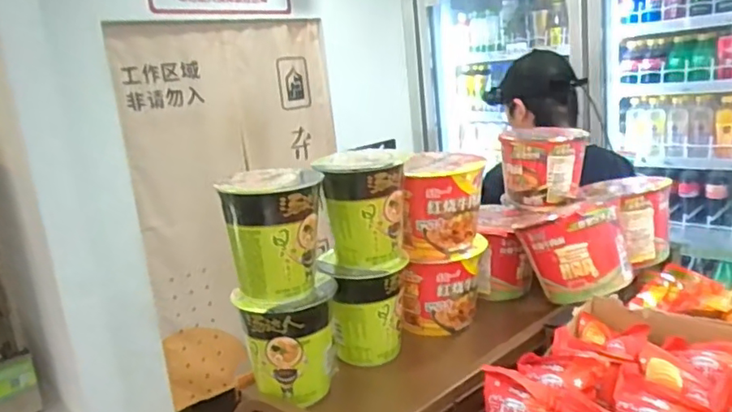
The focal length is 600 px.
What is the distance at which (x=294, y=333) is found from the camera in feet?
2.056

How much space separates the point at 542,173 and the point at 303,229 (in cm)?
45.3

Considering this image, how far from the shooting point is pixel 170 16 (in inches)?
83.44

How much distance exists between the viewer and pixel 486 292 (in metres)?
0.860

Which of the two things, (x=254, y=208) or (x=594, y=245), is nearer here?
(x=254, y=208)

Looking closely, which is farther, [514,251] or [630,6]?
[630,6]

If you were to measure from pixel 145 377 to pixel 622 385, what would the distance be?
4.712 feet

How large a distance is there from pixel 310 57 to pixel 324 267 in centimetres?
173.0

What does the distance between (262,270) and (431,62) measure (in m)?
2.118

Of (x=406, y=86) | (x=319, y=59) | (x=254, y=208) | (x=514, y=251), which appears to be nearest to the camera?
(x=254, y=208)

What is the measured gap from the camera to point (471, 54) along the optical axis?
267.9 centimetres

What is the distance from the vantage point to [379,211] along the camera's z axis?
68.3cm

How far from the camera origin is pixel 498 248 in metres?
0.839

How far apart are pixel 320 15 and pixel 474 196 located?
5.918 feet

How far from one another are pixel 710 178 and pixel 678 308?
63.54 inches

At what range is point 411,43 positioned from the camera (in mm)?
2596

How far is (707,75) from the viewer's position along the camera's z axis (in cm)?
195.5

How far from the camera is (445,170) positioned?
2.485 feet

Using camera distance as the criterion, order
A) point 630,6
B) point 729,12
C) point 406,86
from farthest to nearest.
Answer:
point 406,86 > point 630,6 > point 729,12

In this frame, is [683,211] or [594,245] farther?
[683,211]

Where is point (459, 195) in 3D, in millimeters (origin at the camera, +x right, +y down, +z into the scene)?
(117, -13, 743)

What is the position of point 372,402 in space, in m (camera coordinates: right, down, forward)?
(0.008, 0.246, 0.748)

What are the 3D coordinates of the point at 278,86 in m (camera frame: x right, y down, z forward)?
(-0.331, -0.454, 2.269)
